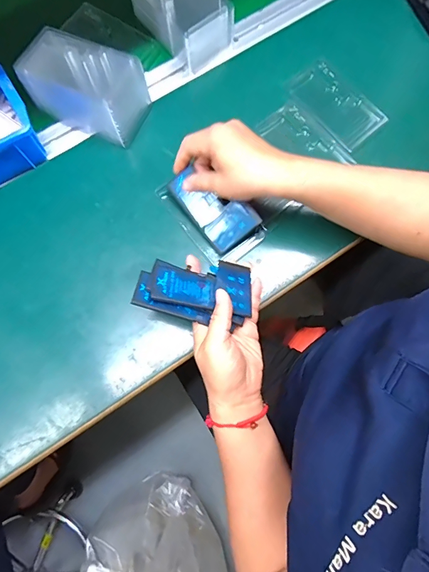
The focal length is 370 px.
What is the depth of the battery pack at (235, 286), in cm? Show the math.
Endpoints: (233, 263), (234, 315)
True size ≈ 5.5 cm
Size in the image = √((234 − 233)² + (315 − 263)²) = 52 px
Depth = focal length × true size / size in the image = 370 × 5.5 / 52 = 39.1 cm
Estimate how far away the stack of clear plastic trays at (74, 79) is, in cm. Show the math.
Endpoints: (16, 60), (148, 110)
True size ≈ 16.9 cm
Size in the image = √((148 − 16)² + (110 − 60)²) = 141 px
Depth = focal length × true size / size in the image = 370 × 16.9 / 141 = 44.3 cm
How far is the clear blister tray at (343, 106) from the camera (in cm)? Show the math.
Endpoints: (300, 72), (369, 136)
True size ≈ 12.2 cm
Size in the image = √((369 − 300)² + (136 − 72)²) = 94 px
Depth = focal length × true size / size in the image = 370 × 12.2 / 94 = 48.0 cm
